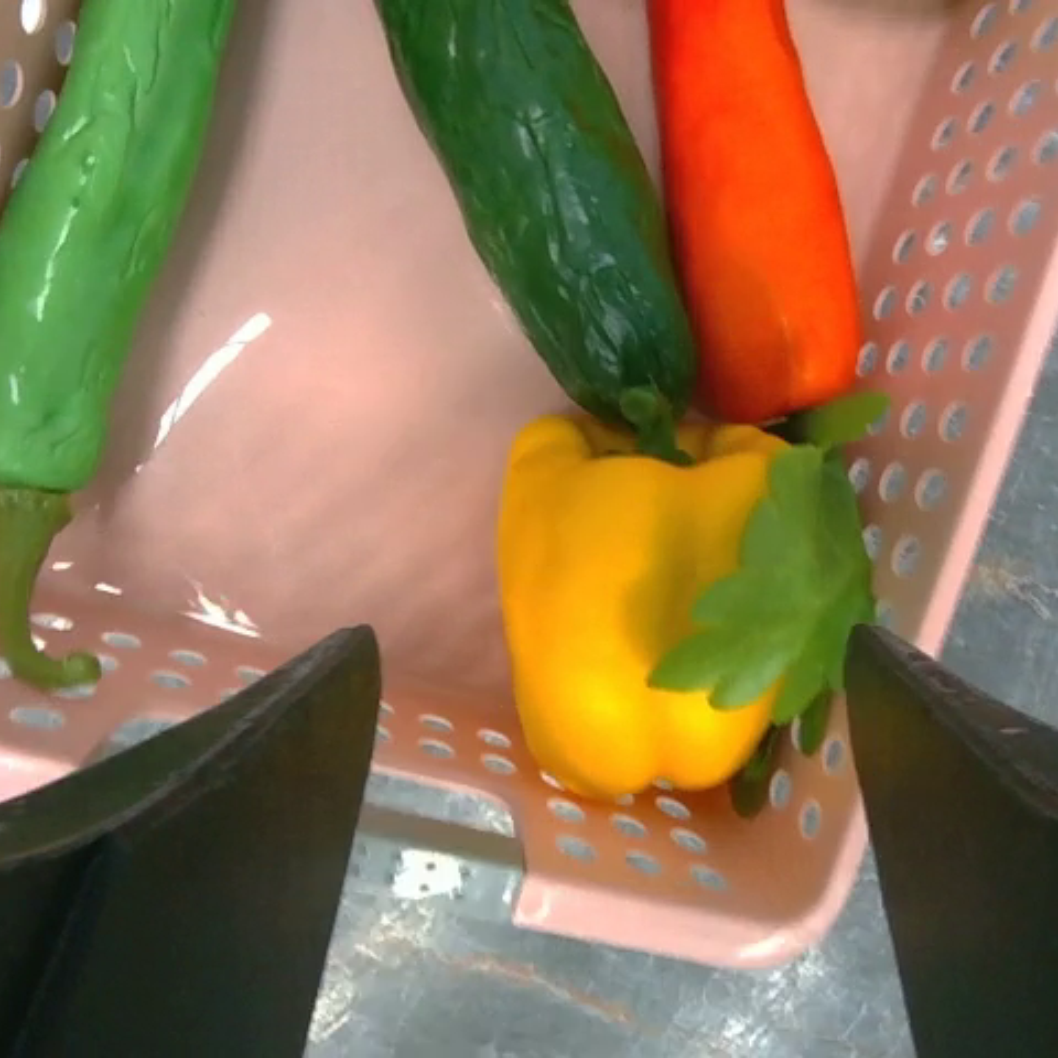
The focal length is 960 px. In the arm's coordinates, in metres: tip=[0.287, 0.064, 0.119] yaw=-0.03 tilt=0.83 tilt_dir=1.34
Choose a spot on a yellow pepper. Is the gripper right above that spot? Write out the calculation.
Yellow pepper: pixel (618, 523)
Spot straight below the gripper: (568, 608)
Gap right in the image ≈ 0.012 m
Gap up in the image ≈ 0.016 m
Image right, in the arm's axes = (cos(yaw), sin(yaw)) = (cos(-0.03), sin(-0.03)) = (1.000, -0.030)
Image up, in the arm's axes = (-sin(yaw), cos(yaw)) = (0.030, 1.000)
Move = gap right × image right + gap up × image up = 0.012 × (1.000, -0.030) + 0.016 × (0.030, 1.000) = (0.012, 0.016) m
New position = tip + move = (0.287, 0.064) + (0.012, 0.016) = (0.299, 0.080) m
Distance to move = √(0.012² + 0.016²) = 0.02000 m
Lined up (within 0.02 m)? 0.02000 ≥ 0.02, so no
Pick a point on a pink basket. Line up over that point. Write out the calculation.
Pink basket: pixel (338, 375)
Spot straight below the gripper: (568, 608)
Gap right in the image ≈ -0.048 m
Gap up in the image ≈ 0.051 m
Image right, in the arm's axes = (cos(yaw), sin(yaw)) = (cos(-0.03), sin(-0.03)) = (1.000, -0.030)
Image up, in the arm's axes = (-sin(yaw), cos(yaw)) = (0.030, 1.000)
Move = gap right × image right + gap up × image up = -0.048 × (1.000, -0.030) + 0.051 × (0.030, 1.000) = (-0.046, 0.052) m
New position = tip + move = (0.287, 0.064) + (-0.046, 0.052) = (0.241, 0.116) m
Distance to move = √((-0.046)² + 0.052²) = 0.069 m
Already lined up (within 0.02 m)? 0.069 ≥ 0.02, so no
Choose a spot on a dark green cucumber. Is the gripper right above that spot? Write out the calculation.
Dark green cucumber: pixel (501, 76)
Spot straight below the gripper: (568, 608)
Gap right in the image ≈ -0.009 m
Gap up in the image ≈ 0.109 m
Image right, in the arm's axes = (cos(yaw), sin(yaw)) = (cos(-0.03), sin(-0.03)) = (1.000, -0.030)
Image up, in the arm's axes = (-sin(yaw), cos(yaw)) = (0.030, 1.000)
Move = gap right × image right + gap up × image up = -0.009 × (1.000, -0.030) + 0.109 × (0.030, 1.000) = (-0.006, 0.109) m
New position = tip + move = (0.287, 0.064) + (-0.006, 0.109) = (0.281, 0.173) m
Distance to move = √((-0.006)² + 0.109²) = 0.109 m
Lined up (within 0.02 m)? 0.109 ≥ 0.02, so no
